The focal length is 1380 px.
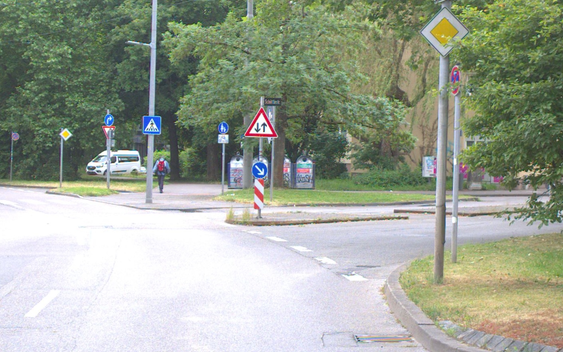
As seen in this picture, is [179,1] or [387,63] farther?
[179,1]

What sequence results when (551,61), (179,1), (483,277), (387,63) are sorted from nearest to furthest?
(551,61), (483,277), (387,63), (179,1)

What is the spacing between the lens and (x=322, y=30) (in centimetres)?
5241

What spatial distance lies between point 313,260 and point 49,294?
687 cm

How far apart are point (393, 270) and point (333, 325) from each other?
6887mm

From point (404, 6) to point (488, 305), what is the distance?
1578 cm

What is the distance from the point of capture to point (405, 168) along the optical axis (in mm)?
72903

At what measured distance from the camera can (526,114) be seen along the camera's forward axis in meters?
14.9

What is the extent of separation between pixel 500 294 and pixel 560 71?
2.53 meters

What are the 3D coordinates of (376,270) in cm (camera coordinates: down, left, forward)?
(137, -139, 2020)

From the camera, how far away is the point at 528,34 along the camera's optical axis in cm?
1484

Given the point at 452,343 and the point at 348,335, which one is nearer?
the point at 452,343

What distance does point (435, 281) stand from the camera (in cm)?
1661

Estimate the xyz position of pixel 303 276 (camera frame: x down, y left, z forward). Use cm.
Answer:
(136, -31, 1897)

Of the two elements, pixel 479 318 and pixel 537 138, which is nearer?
pixel 479 318

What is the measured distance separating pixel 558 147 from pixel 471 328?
3306 millimetres

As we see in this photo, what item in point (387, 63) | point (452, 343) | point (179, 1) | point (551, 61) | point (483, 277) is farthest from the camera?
point (179, 1)

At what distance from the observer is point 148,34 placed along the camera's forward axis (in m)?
78.3

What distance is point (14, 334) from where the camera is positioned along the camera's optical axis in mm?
12314

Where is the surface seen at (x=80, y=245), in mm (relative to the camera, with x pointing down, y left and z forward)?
(1237, 3615, 24859)

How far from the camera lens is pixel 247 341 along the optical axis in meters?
11.9

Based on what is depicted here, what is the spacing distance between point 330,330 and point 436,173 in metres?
57.9

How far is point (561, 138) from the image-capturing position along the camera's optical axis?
14.2 m
